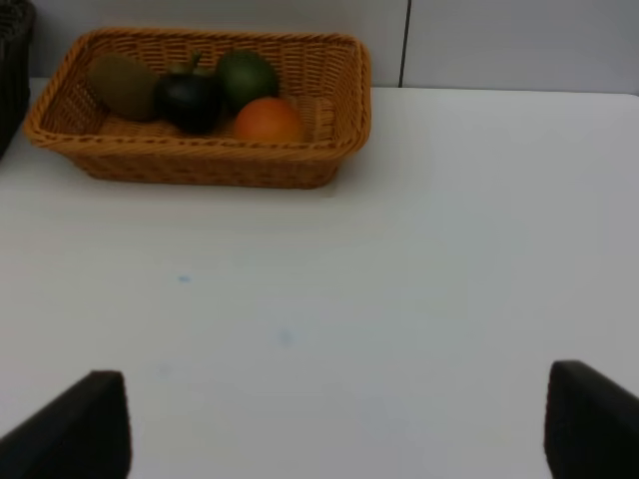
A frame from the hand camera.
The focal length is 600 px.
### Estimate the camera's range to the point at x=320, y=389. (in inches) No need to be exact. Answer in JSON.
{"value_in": 16}

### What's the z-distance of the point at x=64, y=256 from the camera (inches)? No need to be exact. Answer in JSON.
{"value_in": 20}

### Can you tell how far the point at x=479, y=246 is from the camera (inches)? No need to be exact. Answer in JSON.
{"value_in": 20}

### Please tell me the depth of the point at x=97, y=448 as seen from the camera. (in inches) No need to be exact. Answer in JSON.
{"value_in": 4}

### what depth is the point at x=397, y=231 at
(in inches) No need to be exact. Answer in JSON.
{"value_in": 21}

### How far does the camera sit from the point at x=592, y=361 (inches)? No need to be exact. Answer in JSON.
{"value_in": 17}

